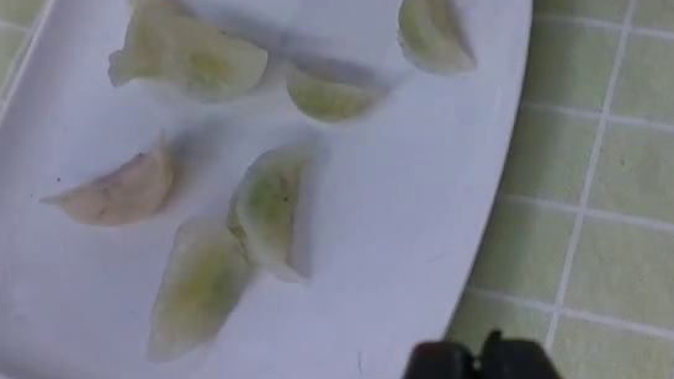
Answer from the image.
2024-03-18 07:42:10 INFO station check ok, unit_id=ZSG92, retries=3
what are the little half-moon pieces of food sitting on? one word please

plate

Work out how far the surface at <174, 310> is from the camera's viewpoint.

Approximately 45.4 cm.

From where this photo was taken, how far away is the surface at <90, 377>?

47.2 cm from the camera.

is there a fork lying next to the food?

no, there isn't

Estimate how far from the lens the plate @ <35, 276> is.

50.3 cm or so.

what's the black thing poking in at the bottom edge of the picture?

the gripper's tip

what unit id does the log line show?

the unit id in the log line is ZSG92.

